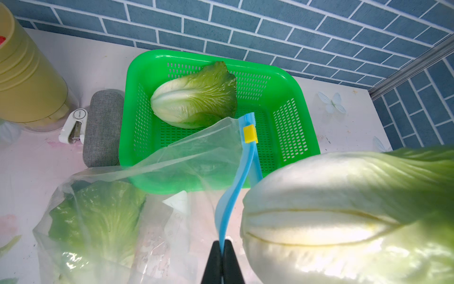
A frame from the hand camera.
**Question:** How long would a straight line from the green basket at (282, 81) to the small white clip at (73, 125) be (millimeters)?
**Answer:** about 444 mm

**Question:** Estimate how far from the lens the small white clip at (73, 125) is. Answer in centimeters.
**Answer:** about 30.2 cm

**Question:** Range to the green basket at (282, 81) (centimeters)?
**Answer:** about 37.5 cm

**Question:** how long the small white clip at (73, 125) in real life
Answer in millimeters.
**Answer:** about 63 mm

